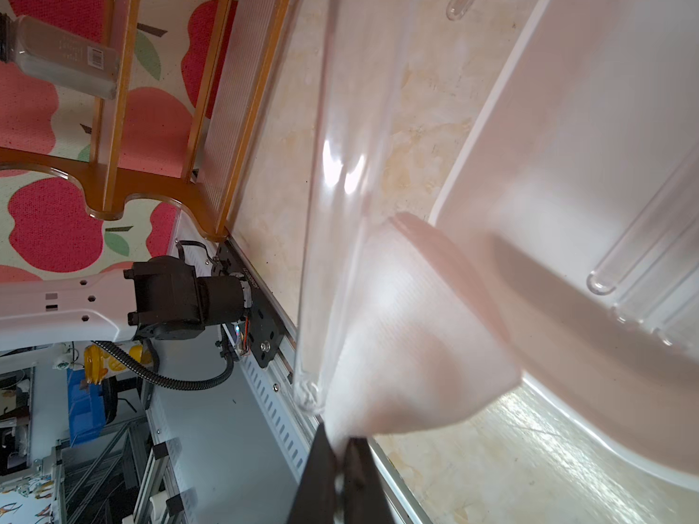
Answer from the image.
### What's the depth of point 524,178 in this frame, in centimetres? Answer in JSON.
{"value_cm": 21.4}

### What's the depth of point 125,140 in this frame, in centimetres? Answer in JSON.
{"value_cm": 52.3}

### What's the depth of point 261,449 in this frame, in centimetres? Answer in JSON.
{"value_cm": 42.8}

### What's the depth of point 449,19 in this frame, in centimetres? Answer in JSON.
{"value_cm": 25.0}

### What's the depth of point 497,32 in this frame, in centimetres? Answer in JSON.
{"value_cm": 22.6}

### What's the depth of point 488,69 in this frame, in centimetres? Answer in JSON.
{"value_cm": 23.0}

